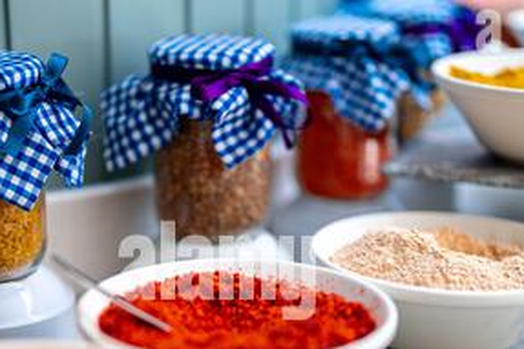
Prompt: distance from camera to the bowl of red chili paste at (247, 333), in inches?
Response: The bowl of red chili paste at (247, 333) is at a depth of 34.0 in.

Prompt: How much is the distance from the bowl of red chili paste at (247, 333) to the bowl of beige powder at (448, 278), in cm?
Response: distance from the bowl of red chili paste at (247, 333) to the bowl of beige powder at (448, 278) is roughly 13.1 cm

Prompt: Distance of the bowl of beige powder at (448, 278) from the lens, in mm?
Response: The camera is separated from the bowl of beige powder at (448, 278) by 922 mm.

